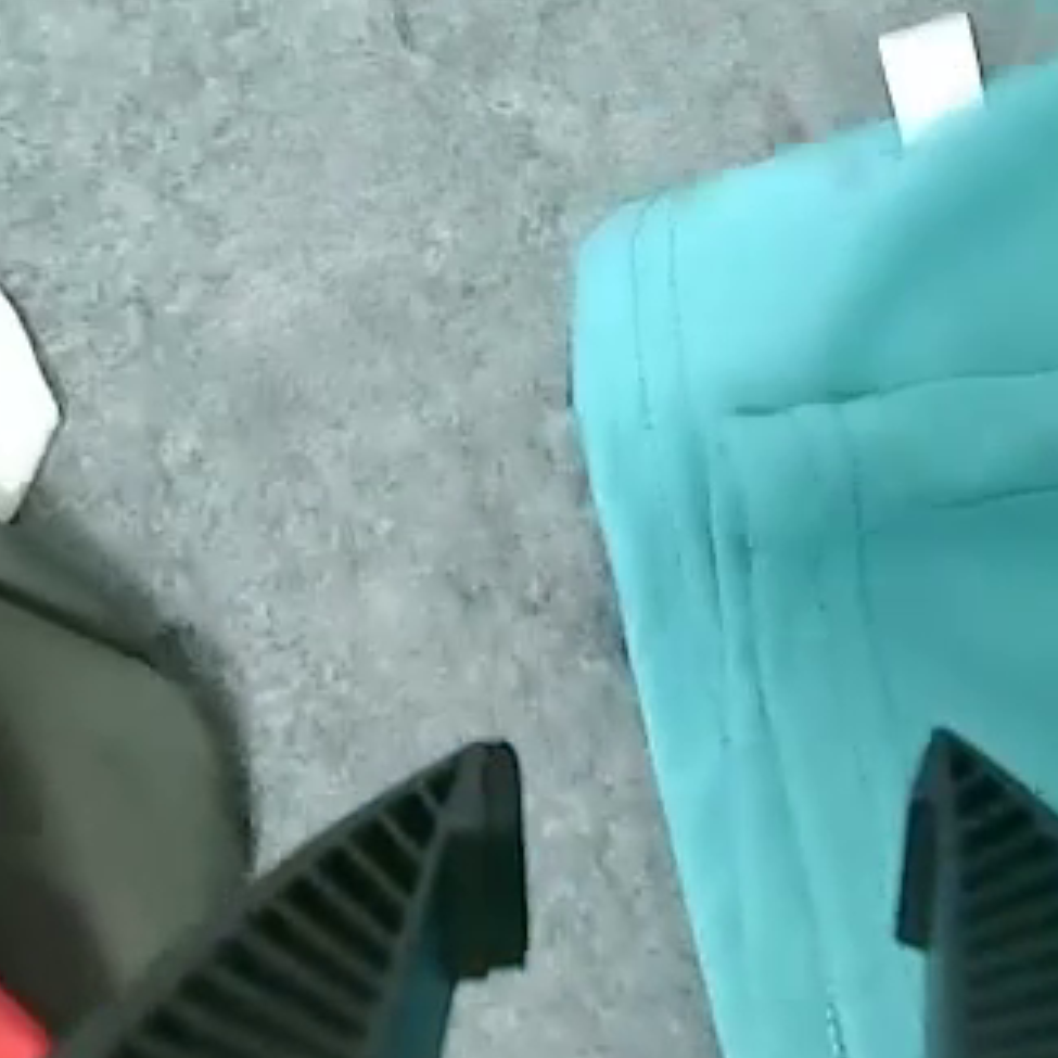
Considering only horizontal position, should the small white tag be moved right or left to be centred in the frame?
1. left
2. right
1. left
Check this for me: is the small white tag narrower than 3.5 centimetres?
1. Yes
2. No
1. Yes
